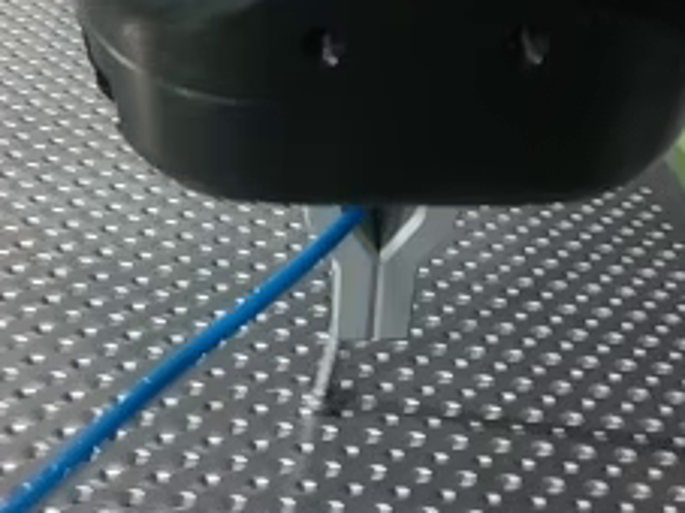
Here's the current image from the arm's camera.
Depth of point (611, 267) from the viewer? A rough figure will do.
~21 inches
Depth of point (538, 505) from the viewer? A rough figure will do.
~16 inches
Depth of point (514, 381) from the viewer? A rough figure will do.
~18 inches
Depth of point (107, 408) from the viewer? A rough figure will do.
~15 inches
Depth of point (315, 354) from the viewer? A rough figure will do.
~17 inches
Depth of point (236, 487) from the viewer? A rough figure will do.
~14 inches
